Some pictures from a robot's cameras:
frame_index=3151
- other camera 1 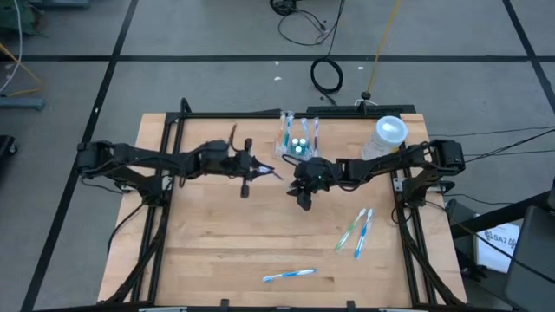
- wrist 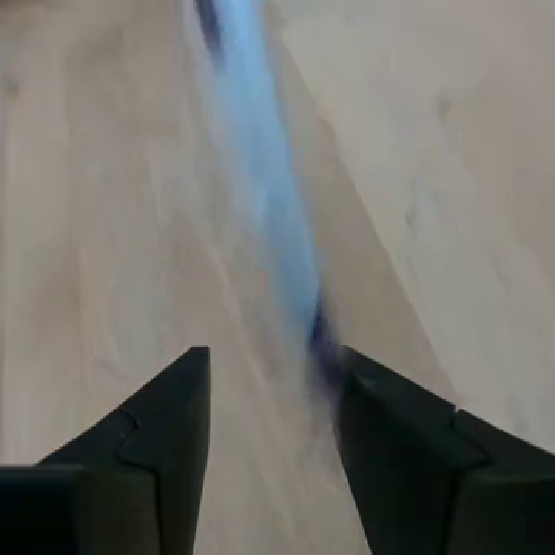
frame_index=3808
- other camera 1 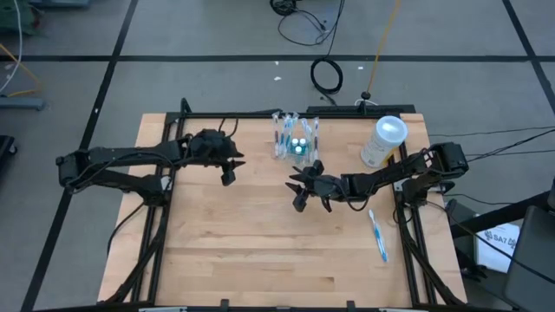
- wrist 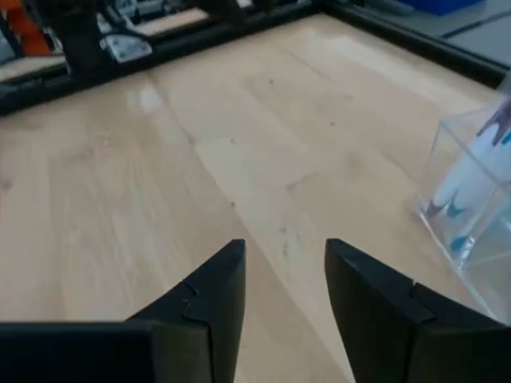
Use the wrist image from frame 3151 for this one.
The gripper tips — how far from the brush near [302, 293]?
0.097 meters.
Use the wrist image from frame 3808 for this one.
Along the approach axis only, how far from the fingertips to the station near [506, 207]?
0.075 meters.
